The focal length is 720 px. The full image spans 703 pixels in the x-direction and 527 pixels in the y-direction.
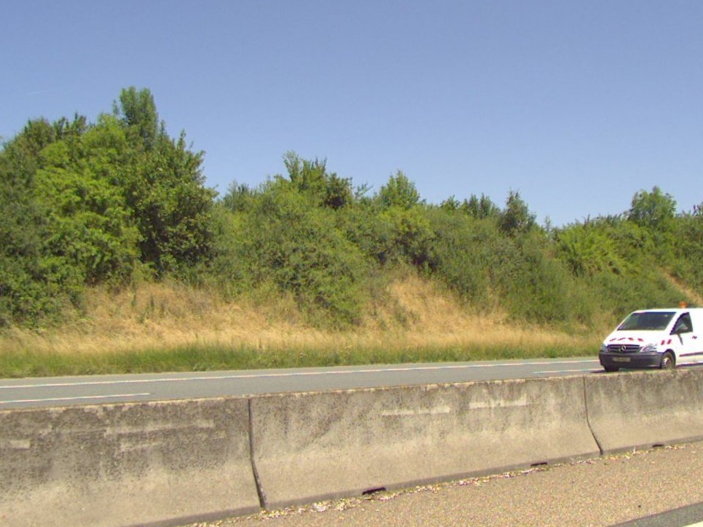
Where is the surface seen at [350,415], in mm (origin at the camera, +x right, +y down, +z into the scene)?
(-11, 1176, 5713)

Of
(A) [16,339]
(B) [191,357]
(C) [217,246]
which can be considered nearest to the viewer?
(A) [16,339]

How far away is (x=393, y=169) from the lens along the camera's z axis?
50.7 metres

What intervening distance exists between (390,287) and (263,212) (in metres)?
7.35

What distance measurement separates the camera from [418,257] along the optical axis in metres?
40.7

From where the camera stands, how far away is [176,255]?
101 ft

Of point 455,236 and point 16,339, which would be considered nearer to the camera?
point 16,339

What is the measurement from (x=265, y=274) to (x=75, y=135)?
14.6 metres

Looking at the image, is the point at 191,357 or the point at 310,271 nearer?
the point at 191,357

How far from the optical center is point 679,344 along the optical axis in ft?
70.7

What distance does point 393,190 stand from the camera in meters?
49.6

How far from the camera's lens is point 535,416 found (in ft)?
23.3

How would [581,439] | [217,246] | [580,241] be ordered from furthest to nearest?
1. [580,241]
2. [217,246]
3. [581,439]

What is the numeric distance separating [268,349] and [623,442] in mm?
18105

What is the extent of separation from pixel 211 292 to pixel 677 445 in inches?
947

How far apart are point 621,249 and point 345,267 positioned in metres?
25.3

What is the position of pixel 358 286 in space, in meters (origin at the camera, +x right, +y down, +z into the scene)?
(0.31, 1.07, 34.40)

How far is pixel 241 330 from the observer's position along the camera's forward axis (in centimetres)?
2452

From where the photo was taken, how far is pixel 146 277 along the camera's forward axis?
29.4 m

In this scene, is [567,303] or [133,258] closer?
[133,258]

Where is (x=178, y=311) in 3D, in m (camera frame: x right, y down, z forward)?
(-6.84, 1.82, 27.98)

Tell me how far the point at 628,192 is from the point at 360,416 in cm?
5513

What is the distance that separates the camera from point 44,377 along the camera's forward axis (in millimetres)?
17323
